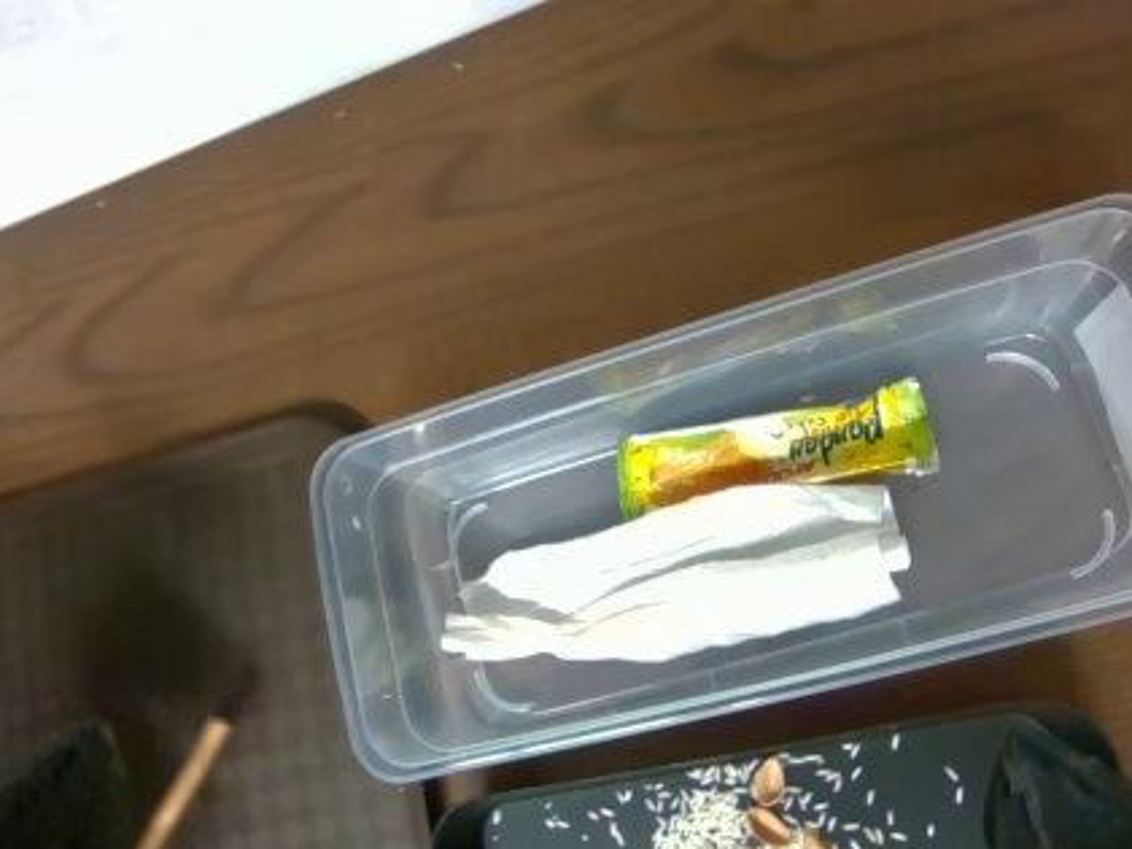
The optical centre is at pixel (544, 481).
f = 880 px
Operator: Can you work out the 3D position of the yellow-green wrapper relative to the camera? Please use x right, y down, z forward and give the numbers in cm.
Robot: 13.4, -1.9, 36.4
